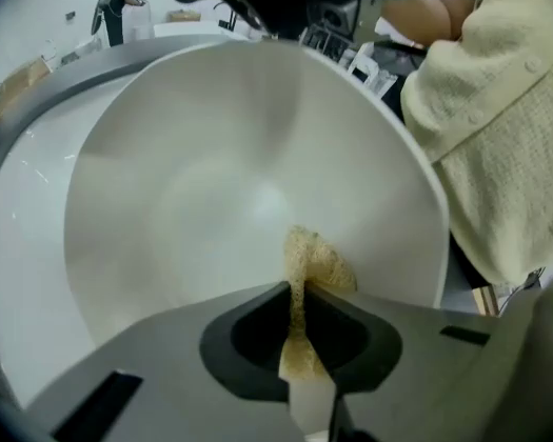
Question: Please report the distance between the lens and the spot at pixel (291, 260).
Answer: 11.2 centimetres.

Question: At what distance from the camera does the spot at pixel (197, 245) appear?
Answer: 17.2 centimetres.

Question: Depth reading at the spot at pixel (230, 269)?
Answer: 16.7 centimetres.

